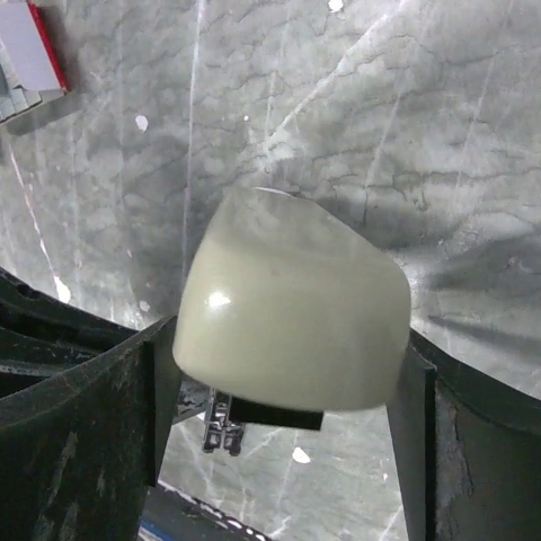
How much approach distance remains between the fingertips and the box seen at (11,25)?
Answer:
12.3 cm.
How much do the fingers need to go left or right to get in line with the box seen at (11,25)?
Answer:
About 11.4 cm left, I think.
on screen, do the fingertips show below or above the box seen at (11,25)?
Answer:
In the photo, the fingertips are below the box seen at (11,25).
